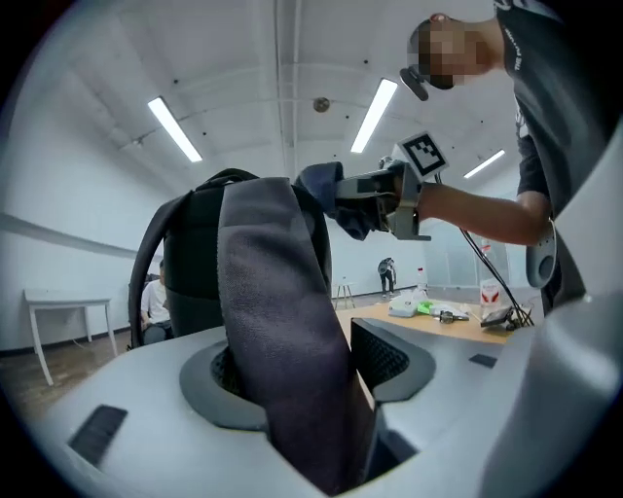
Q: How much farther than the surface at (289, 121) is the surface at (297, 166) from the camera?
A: 3.9 ft
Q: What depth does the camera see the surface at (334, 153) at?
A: 9.9 ft
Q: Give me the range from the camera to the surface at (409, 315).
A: 2.0 ft
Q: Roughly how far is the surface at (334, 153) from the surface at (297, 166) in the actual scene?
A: 3.0 ft
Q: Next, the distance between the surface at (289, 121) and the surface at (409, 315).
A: 9.9 ft
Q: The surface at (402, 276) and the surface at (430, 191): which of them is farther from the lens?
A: the surface at (402, 276)
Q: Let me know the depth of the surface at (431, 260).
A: 15.3 ft
